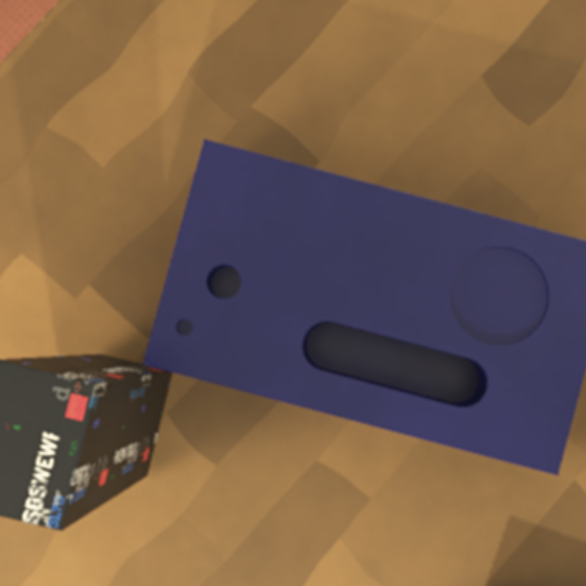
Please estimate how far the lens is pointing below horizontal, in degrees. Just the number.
85
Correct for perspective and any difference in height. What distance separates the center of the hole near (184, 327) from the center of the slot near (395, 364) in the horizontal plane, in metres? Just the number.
0.096
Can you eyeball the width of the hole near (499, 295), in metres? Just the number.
0.045
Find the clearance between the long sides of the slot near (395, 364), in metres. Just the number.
0.023
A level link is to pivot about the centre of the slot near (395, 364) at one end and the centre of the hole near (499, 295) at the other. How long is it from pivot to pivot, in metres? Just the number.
0.056
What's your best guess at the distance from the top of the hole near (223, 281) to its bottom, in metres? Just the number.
0.014
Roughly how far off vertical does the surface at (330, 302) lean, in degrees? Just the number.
90
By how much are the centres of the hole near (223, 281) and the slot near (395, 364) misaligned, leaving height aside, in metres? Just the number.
0.086
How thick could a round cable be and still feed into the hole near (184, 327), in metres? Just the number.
0.008
